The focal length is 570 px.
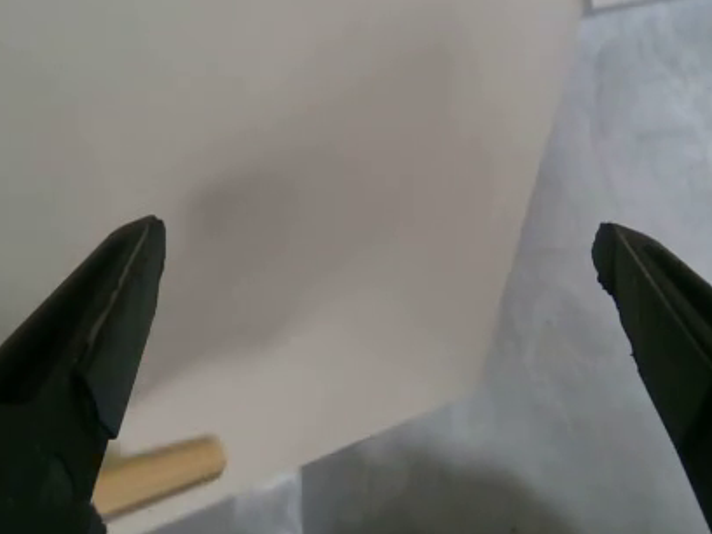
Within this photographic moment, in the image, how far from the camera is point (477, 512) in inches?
25.75

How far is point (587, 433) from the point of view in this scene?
615 millimetres

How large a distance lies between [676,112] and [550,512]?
0.451 meters

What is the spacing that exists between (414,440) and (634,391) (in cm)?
25.1

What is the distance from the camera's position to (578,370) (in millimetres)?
625

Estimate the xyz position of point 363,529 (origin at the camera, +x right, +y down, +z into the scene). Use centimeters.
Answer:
(0.9, 32.2, 70.8)

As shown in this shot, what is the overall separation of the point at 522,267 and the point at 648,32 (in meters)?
0.299

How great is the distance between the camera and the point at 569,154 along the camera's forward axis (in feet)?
2.167

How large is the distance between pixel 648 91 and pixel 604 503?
446 millimetres

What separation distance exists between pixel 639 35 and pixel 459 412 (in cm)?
47.7

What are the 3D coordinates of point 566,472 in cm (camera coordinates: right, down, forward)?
(22.3, 21.8, 61.9)

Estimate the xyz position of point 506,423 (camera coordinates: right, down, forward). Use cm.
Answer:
(16.9, 17.5, 65.1)

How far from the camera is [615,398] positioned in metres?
0.608

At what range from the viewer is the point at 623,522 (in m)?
0.591

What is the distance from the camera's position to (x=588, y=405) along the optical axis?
617 millimetres

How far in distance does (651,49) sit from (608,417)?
0.408 metres

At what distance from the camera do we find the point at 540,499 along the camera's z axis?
627mm

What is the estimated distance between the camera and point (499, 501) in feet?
2.116
